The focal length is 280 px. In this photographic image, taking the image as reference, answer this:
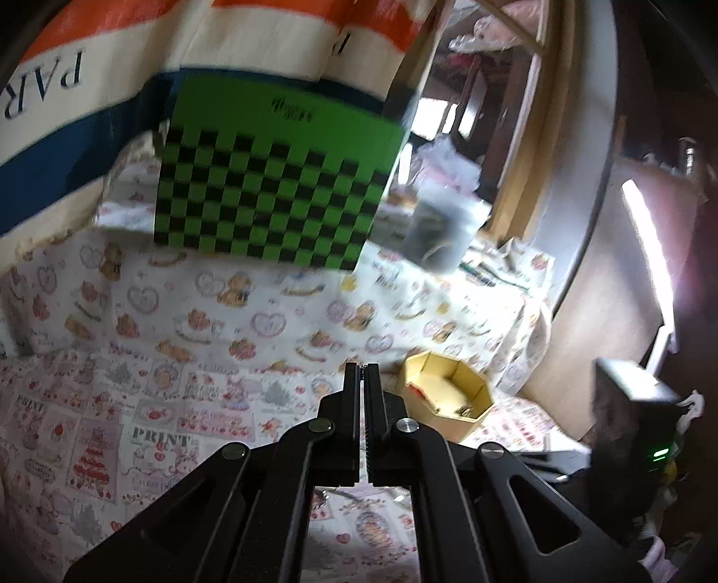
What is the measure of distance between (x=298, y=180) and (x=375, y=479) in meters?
0.183

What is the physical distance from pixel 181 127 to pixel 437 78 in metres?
1.583

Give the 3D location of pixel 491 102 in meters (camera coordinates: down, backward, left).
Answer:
(-0.730, -0.737, -0.498)

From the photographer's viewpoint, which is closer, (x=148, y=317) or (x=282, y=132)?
(x=282, y=132)

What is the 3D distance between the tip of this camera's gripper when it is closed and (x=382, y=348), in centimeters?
20.0

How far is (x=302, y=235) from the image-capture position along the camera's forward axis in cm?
20.5

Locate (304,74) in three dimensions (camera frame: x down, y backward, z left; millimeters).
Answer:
(-244, -220, 57)

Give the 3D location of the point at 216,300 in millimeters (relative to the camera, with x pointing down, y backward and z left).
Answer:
(1, -229, 128)

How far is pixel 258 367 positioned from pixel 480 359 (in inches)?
13.37

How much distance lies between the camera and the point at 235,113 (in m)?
0.138

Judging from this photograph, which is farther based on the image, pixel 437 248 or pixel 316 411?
pixel 437 248

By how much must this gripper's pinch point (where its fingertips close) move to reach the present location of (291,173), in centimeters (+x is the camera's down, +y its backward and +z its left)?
(-12.3, -4.4, 4.6)

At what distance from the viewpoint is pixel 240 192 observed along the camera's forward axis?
17.1 cm

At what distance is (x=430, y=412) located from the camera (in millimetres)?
261

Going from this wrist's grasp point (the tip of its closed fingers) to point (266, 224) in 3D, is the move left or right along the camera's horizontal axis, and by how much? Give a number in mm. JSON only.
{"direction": "left", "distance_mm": 66}

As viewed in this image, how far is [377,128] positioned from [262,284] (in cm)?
16.2

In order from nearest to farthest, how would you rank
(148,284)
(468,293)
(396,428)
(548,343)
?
(396,428)
(148,284)
(468,293)
(548,343)

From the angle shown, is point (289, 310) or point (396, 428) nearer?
point (396, 428)

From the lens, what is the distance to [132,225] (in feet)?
0.577

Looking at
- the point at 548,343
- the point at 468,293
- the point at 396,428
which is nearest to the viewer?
the point at 396,428

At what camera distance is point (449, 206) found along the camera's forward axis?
0.279 metres

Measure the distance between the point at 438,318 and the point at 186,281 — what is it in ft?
0.933

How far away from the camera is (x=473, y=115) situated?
830 mm

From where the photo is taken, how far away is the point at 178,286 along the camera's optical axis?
0.687 feet

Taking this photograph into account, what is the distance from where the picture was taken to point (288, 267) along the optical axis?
9.36 inches

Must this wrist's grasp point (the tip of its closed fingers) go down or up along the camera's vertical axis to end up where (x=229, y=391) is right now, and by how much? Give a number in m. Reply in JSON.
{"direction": "down", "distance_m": 0.055}

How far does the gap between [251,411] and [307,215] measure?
18.2 cm
